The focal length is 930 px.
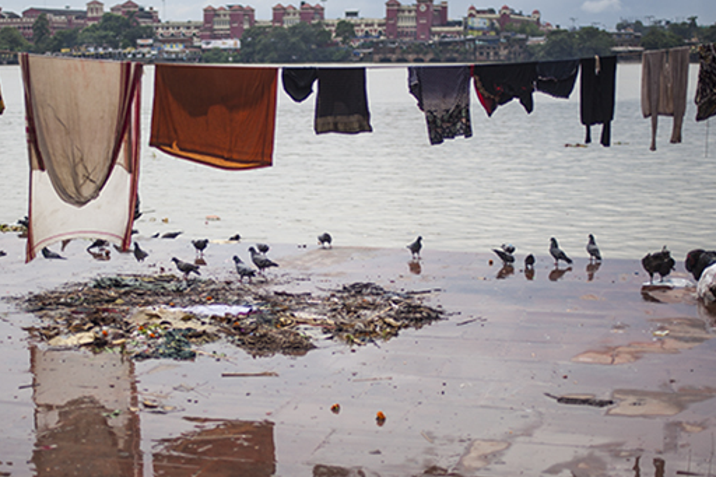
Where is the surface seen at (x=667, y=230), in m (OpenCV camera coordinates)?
(6.95, -0.19, 21.38)

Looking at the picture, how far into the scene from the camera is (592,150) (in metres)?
40.8

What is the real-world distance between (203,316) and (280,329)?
3.03ft

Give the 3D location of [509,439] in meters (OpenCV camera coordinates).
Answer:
(0.97, 1.29, 6.03)

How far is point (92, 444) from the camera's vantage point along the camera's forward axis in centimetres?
587

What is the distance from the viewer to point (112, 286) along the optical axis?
10554mm

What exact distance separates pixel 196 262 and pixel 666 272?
581 cm

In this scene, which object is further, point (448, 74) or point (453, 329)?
point (448, 74)

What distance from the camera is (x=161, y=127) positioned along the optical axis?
10.0 metres

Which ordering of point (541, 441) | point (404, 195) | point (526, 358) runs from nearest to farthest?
point (541, 441), point (526, 358), point (404, 195)

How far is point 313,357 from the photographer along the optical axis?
8007mm

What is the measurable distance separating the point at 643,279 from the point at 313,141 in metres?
35.6

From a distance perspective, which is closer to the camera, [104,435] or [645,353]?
[104,435]

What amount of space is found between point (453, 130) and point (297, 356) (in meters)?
4.56

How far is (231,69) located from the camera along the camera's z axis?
1017cm

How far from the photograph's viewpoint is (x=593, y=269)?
12.2m

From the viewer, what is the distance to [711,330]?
29.1ft

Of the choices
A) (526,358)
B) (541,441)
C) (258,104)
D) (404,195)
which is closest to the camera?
(541,441)

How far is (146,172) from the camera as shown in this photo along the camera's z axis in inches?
1327

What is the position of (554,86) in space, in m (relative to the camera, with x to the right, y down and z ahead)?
(2.43, -1.89, 11.72)

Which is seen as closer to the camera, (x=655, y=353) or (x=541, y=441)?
(x=541, y=441)

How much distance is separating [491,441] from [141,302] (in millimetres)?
4990

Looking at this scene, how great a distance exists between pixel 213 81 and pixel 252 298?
239cm
